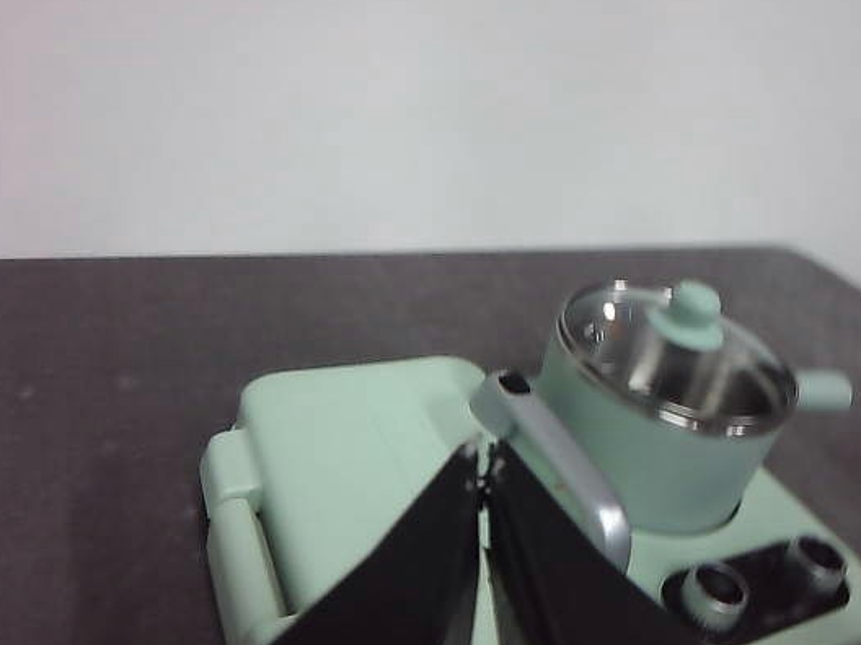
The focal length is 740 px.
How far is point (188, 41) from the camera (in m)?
0.64
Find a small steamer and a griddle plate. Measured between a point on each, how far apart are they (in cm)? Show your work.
Small steamer: at (667, 437), depth: about 42.1 cm
Griddle plate: at (343, 468), depth: about 40.2 cm
Difference across the image: about 18.1 cm
Depth difference = 42.1 - 40.2 = 1.9 cm
Straight-line distance = sqrt(difference across the image^2 + depth difference^2) = sqrt(18.1^2 + 1.9^2) = 18.2 cm
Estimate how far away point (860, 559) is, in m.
0.56
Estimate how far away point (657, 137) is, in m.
0.94
